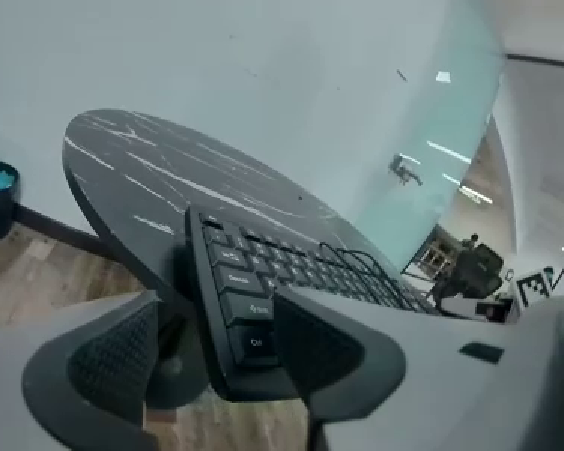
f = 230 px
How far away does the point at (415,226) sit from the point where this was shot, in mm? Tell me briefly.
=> 1548 millimetres or so.
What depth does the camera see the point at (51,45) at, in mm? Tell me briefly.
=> The point at (51,45) sits about 338 millimetres away.
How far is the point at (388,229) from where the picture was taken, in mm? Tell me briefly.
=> Somewhere near 1434 millimetres.
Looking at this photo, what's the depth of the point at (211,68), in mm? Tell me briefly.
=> The depth is 625 millimetres.
